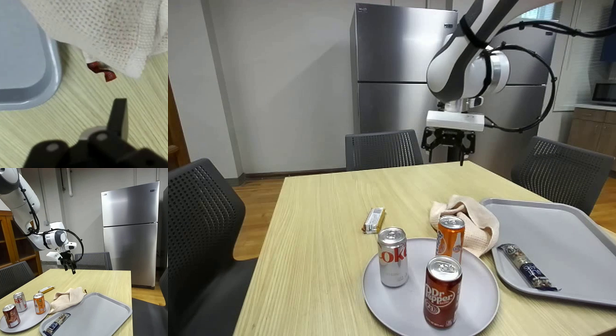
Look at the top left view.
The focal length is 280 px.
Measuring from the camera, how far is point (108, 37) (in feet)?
0.806

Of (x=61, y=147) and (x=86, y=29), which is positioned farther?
(x=86, y=29)

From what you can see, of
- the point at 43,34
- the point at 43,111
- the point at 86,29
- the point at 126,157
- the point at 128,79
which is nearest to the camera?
the point at 126,157

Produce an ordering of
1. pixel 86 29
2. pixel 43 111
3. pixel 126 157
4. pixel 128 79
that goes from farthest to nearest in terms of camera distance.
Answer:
pixel 43 111, pixel 128 79, pixel 86 29, pixel 126 157

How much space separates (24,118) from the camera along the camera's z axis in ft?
1.248

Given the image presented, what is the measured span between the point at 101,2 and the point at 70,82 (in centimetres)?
13.8

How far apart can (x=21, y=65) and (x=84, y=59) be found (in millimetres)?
70

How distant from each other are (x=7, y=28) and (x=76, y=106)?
11.9cm

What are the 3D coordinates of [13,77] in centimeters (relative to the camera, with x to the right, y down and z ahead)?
(-7.7, -0.8, 34.5)

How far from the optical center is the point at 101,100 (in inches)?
13.83

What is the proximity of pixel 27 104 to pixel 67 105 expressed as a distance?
0.047m

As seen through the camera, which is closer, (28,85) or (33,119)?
(28,85)

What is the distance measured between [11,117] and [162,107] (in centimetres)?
19.1

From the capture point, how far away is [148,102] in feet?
1.128

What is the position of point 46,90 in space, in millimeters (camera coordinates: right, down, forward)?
(-40, 6, 333)

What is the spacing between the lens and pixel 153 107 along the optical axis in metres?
0.347

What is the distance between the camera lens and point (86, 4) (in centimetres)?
22.9

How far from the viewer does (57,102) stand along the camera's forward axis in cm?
36.1

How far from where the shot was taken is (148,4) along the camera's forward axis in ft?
0.812

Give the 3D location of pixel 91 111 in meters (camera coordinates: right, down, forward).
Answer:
(0.010, 0.036, 0.363)

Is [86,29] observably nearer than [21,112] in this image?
Yes

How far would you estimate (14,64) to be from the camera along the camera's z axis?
0.337 m

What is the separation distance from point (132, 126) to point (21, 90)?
0.143 m
